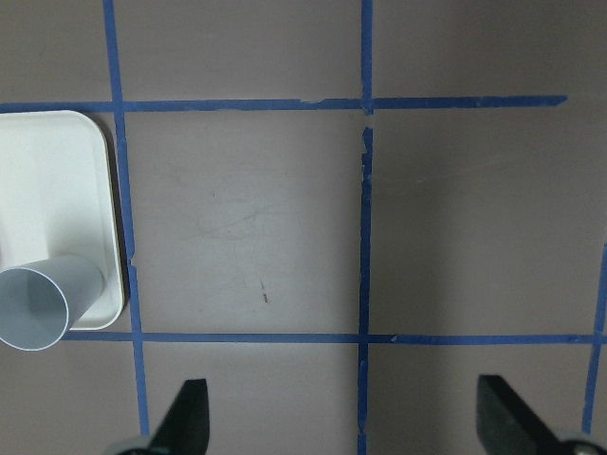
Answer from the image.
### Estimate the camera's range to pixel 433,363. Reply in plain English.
The estimated depth of pixel 433,363 from the camera is 465 millimeters.

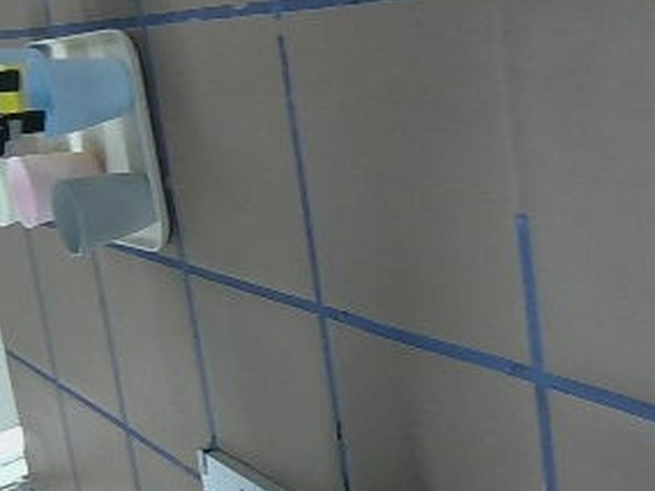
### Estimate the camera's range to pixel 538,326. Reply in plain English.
The estimated depth of pixel 538,326 from the camera is 641 millimeters.

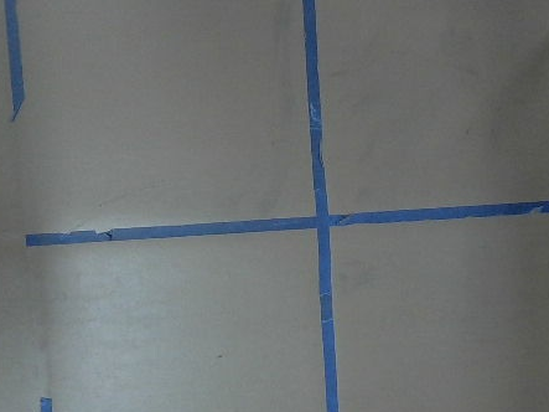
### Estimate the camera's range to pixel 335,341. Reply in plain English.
The estimated depth of pixel 335,341 from the camera is 487 millimeters.

